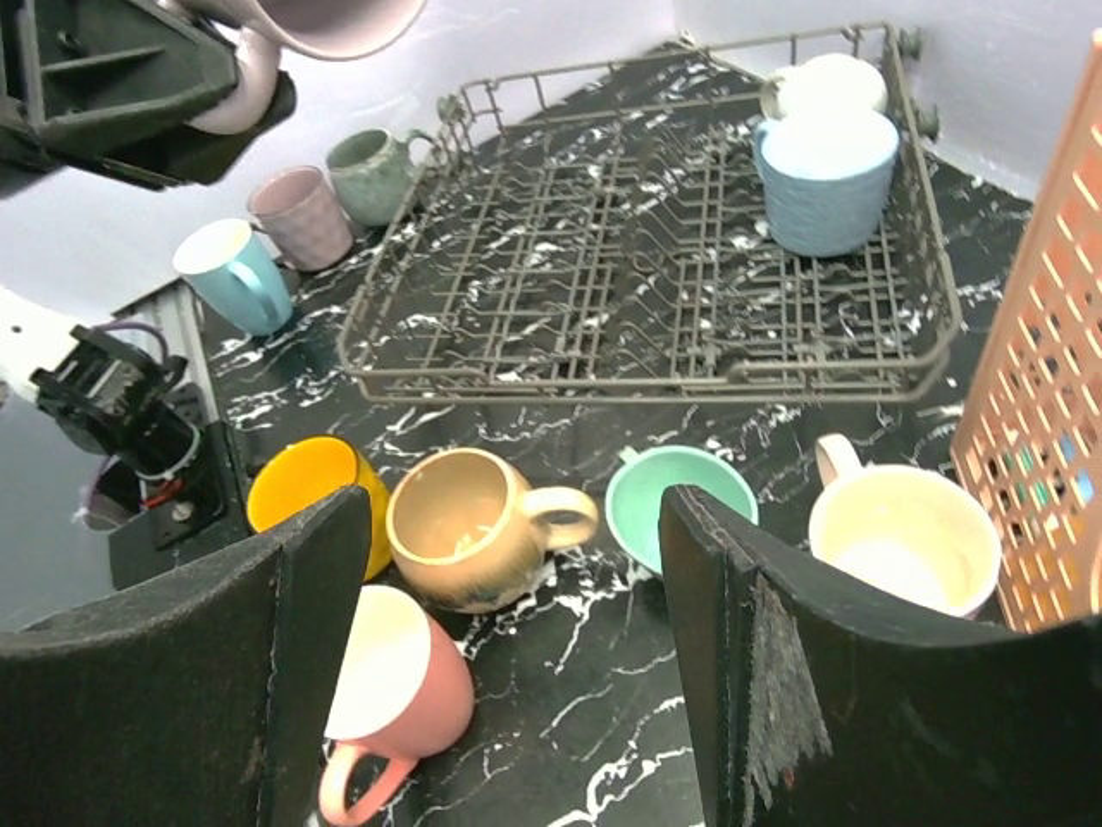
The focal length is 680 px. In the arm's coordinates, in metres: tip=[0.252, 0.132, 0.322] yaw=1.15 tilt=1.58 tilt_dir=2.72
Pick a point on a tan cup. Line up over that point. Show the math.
Tan cup: pixel (450, 533)
Spot straight below the gripper: (668, 789)
Gap right in the image ≈ -0.129 m
Gap up in the image ≈ 0.164 m
Image right, in the arm's axes = (cos(yaw), sin(yaw)) = (cos(1.15), sin(1.15)) = (0.408, 0.913)
Image up, in the arm's axes = (-sin(yaw), cos(yaw)) = (-0.913, 0.408)
Move = gap right × image right + gap up × image up = -0.129 × (0.408, 0.913) + 0.164 × (-0.913, 0.408) = (-0.202, -0.051) m
Goal = tip + move = (0.252, 0.132) + (-0.202, -0.051) = (0.050, 0.081) m
Distance to move = √((-0.202)² + (-0.051)²) = 0.208 m
Lined up already (within 0.02 m)? 0.208 ≥ 0.02, so no
